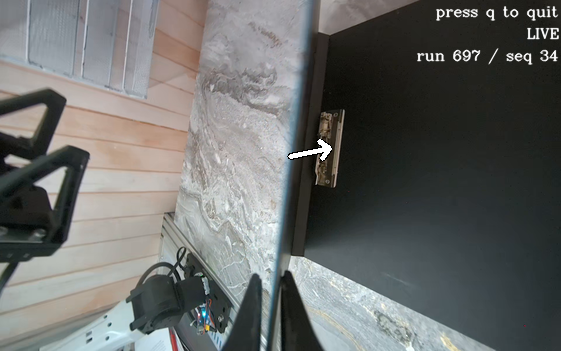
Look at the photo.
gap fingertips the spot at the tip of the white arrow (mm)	213
